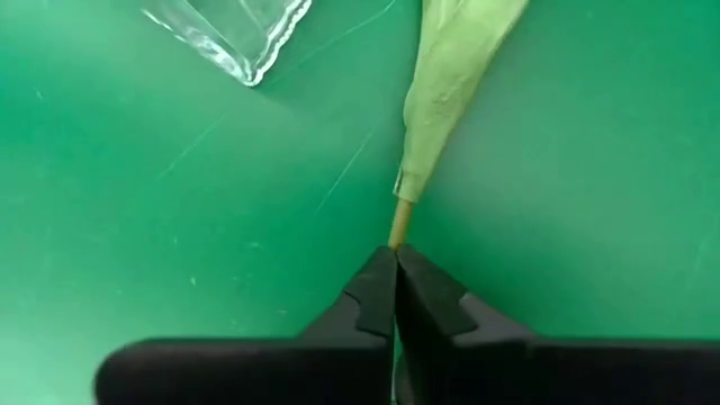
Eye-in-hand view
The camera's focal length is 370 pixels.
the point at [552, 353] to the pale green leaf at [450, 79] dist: 8.9 cm
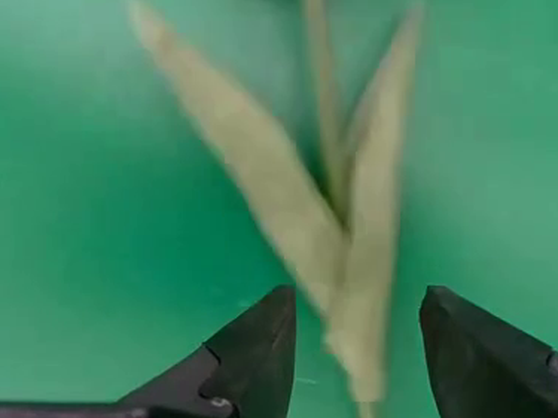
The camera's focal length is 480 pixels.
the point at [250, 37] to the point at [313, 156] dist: 3.4 cm
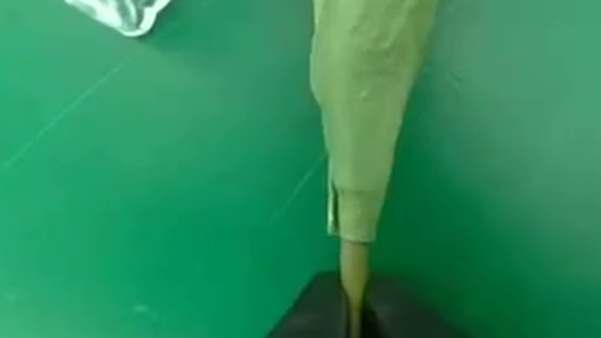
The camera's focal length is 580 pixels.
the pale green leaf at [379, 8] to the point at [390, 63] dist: 0.9 cm
